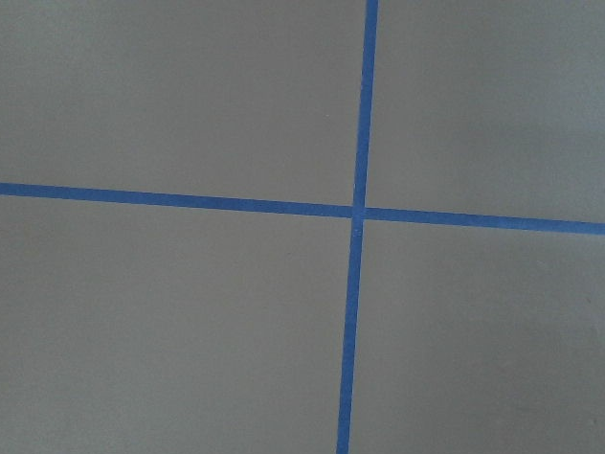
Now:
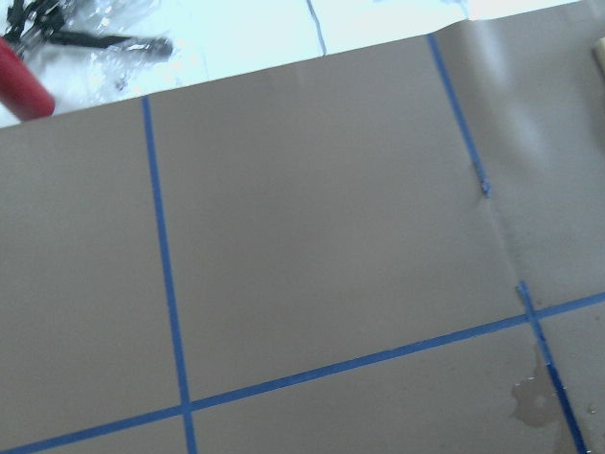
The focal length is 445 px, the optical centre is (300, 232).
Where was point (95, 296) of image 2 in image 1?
[268, 30]
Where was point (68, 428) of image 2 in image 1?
[204, 191]
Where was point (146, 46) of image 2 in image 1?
out of view
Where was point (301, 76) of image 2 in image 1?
out of view
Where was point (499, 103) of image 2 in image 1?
out of view
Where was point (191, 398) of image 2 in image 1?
[367, 204]
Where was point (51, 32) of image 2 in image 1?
out of view
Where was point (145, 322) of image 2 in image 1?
[329, 87]
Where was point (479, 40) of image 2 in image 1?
out of view
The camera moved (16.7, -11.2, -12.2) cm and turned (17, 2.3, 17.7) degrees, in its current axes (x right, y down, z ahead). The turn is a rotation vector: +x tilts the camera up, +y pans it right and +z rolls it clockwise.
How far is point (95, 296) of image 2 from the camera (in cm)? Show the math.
In image 1: (268, 30)
Lens distortion: small
With the camera's turn undone = (268, 30) rotated by (-17, -2.3, -17.7) degrees = (217, 192)
Parallax in x = 217 - 95 = 122 px
Pixels from centre = 217 - 300 = -83 px
Depth = (focal length * move right - pixels from centre * move ahead) / parallax = (445 * 16.7 - (-83) * (-12.2)) / 122 = (7431.5 - 1012.6) / 122 = 6418.9 / 122 = 52.6 cm
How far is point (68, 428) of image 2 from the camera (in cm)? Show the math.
In image 1: (204, 191)
Lens distortion: small
With the camera's turn undone = (204, 191) rotated by (-17, -2.3, -17.7) degrees = (195, 358)
Parallax in x = 195 - 68 = 127 px
Pixels from centre = 195 - 300 = -105 px
Depth = (focal length * move right - pixels from centre * move ahead) / parallax = (445 * 16.7 - (-105) * (-12.2)) / 127 = (7431.5 - 1281) / 127 = 6150.5 / 127 = 48.4 cm
